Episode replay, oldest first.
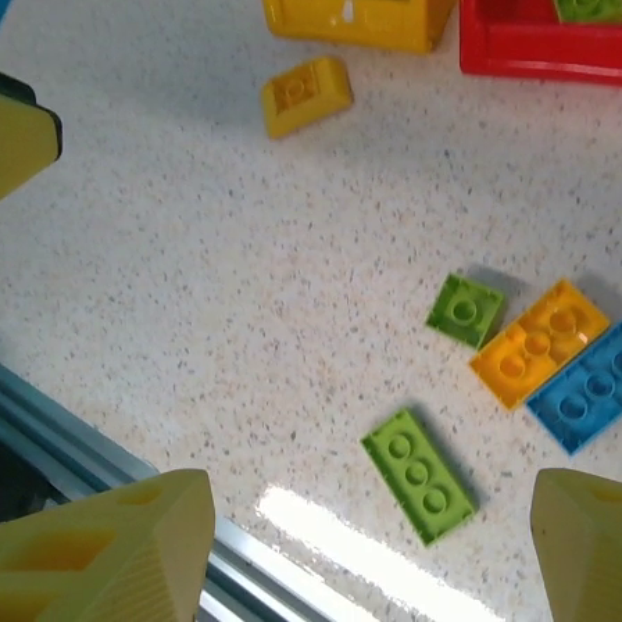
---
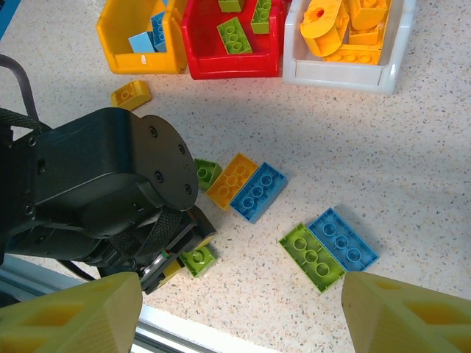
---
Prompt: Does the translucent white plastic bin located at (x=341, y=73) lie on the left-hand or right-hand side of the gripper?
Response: right

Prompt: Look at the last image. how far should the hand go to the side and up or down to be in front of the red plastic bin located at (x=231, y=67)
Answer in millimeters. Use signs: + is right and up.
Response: (-9, 39)

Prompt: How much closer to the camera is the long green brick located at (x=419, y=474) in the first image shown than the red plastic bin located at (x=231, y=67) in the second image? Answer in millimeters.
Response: 81

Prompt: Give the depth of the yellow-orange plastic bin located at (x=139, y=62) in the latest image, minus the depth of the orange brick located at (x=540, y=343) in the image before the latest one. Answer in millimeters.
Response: 153

